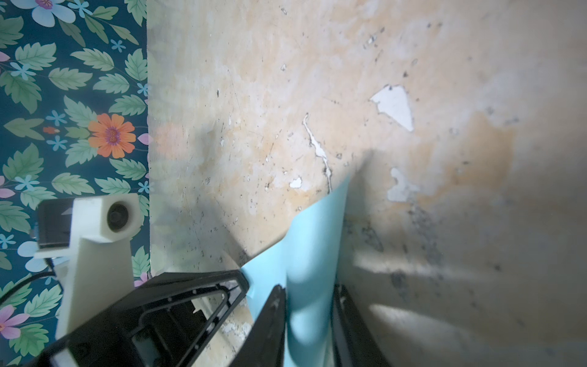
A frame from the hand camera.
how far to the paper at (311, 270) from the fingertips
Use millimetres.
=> roughly 13 mm
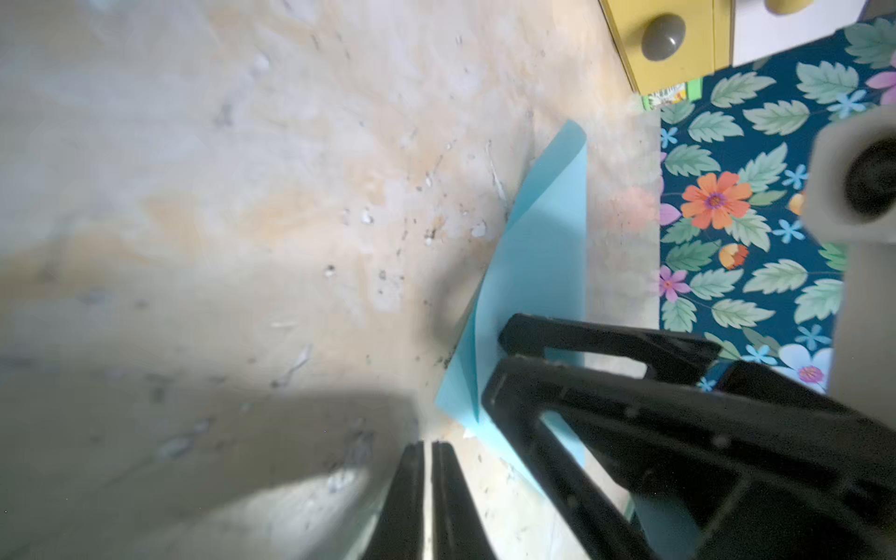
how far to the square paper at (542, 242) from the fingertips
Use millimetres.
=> roughly 96 mm
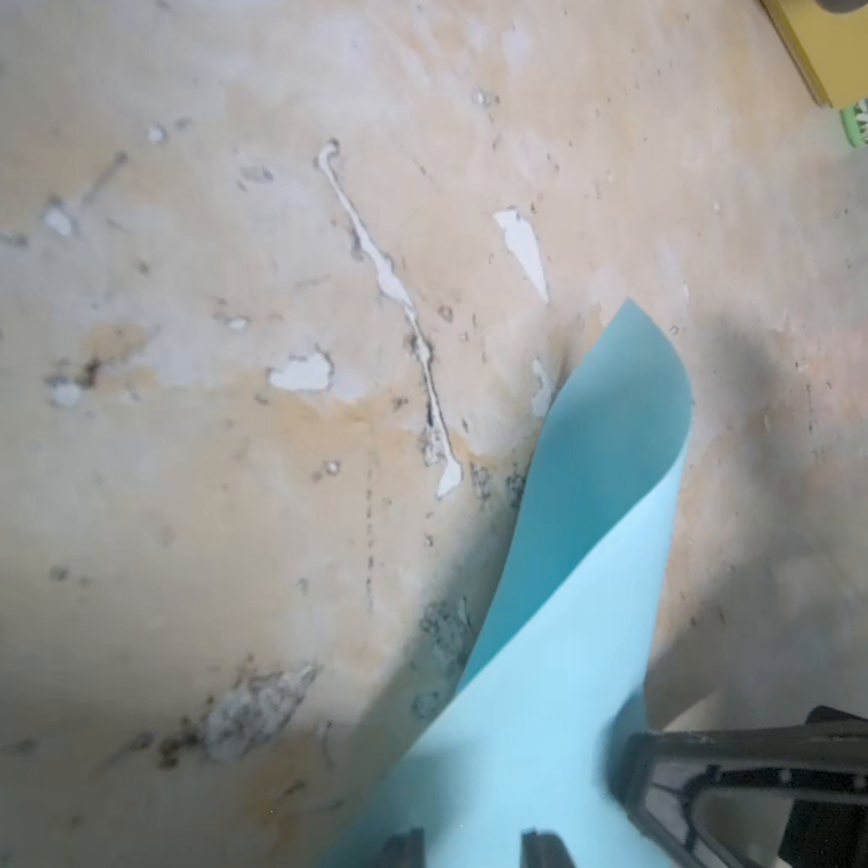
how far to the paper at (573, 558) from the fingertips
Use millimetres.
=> roughly 52 mm
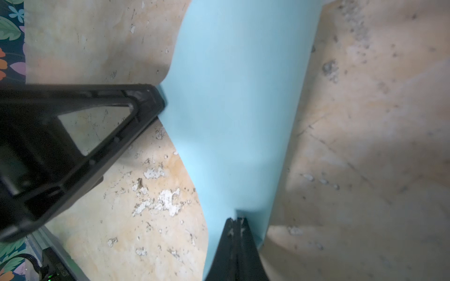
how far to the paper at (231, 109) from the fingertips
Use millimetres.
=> roughly 66 mm
